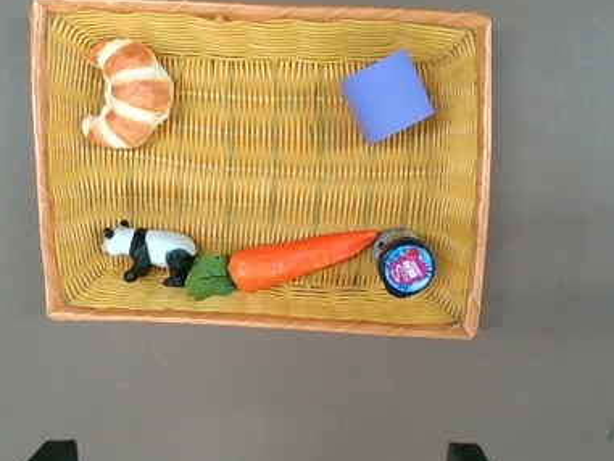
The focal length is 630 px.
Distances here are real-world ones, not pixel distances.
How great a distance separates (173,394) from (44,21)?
37.5 centimetres

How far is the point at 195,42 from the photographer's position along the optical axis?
576 mm

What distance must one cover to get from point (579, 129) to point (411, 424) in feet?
1.106

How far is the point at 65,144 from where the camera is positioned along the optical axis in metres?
0.576

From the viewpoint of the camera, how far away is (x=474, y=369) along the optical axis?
2.078ft

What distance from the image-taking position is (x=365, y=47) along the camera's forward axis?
0.571m

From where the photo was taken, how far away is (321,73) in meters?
0.598

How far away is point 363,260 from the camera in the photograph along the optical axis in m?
0.610

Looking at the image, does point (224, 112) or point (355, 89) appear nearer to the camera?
point (355, 89)

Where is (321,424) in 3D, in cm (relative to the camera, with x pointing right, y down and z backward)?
(1.5, 20.1, -64.2)

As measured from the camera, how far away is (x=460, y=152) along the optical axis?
570mm

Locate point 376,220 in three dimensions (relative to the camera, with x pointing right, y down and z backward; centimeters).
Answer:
(6.7, -1.0, -61.1)

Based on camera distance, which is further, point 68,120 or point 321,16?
point 68,120

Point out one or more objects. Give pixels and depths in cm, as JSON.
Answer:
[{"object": "tray", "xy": [265, 10], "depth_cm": 53.4}]

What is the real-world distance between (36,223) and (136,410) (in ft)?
0.709

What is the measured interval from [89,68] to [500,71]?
388 mm

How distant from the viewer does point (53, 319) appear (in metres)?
0.577

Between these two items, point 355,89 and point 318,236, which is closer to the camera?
point 355,89
